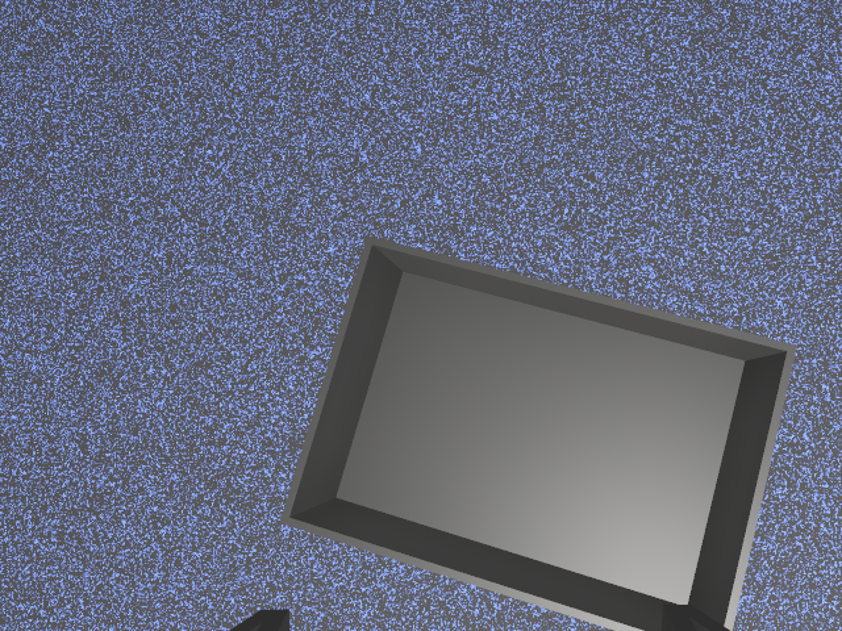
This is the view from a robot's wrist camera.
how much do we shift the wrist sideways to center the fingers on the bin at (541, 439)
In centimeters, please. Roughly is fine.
Around 4 centimeters to the right.
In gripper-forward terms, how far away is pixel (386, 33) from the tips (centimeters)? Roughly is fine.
Pixel (386, 33) is 35 centimeters ahead.
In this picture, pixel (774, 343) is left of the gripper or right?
Right.
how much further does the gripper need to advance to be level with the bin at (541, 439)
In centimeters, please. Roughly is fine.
The bin at (541, 439) is 25 centimeters ahead.
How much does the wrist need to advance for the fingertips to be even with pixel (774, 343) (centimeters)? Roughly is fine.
About 19 centimeters.
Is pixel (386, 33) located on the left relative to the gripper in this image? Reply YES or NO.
YES
